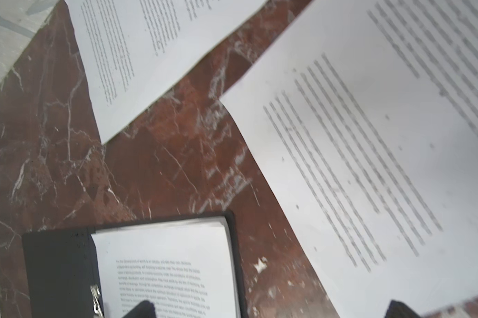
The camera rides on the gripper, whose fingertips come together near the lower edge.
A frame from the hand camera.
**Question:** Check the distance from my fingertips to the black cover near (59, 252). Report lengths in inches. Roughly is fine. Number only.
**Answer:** 17

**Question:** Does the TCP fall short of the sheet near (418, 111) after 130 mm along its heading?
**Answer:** no

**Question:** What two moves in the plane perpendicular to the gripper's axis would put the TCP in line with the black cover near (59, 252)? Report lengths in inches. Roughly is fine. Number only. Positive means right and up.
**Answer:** -13, -7

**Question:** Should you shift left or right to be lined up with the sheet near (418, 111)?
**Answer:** right

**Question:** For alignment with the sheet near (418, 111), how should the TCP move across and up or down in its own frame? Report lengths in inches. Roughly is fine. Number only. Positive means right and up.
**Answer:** 4, 2

